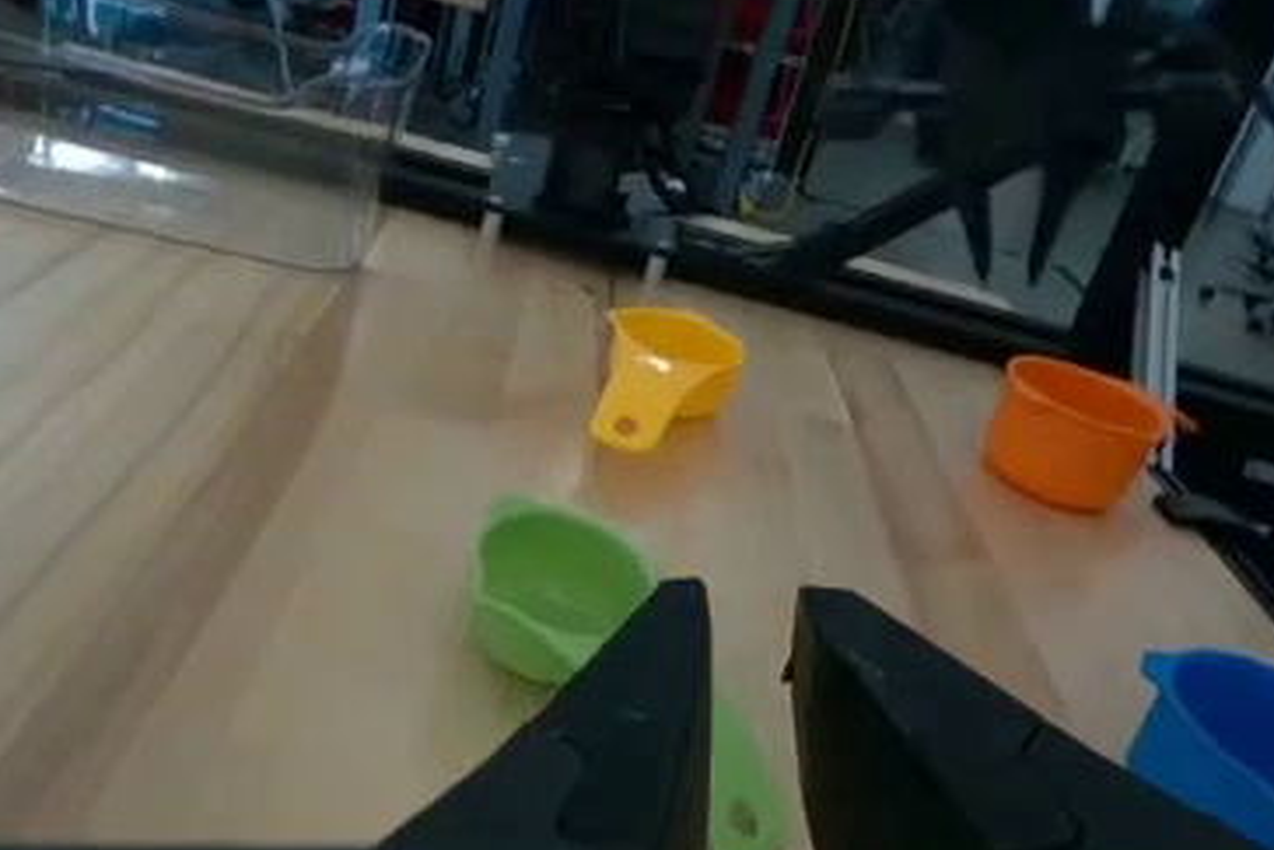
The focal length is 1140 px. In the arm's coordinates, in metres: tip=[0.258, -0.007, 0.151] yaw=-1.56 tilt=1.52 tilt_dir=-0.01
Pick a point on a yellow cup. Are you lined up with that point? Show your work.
Yellow cup: pixel (677, 358)
Where the gripper would land if lowered straight down: below the image
Error right in the image ≈ 0.026 m
Error up in the image ≈ 0.405 m
Image right, in the arm's axes = (cos(yaw), sin(yaw)) = (cos(-1.56), sin(-1.56)) = (0.011, -1.000)
Image up, in the arm's axes = (-sin(yaw), cos(yaw)) = (1.000, 0.011)
Move = error right × image right + error up × image up = 0.026 × (0.011, -1.000) + 0.405 × (1.000, 0.011) = (0.405, -0.022) m
Target = tip + move = (0.258, -0.007) + (0.405, -0.022) = (0.663, -0.029) m
Length of the move = √(0.405² + (-0.022)²) = 0.406 m
Lined up (within 0.02 m)? 0.406 ≥ 0.02, so no
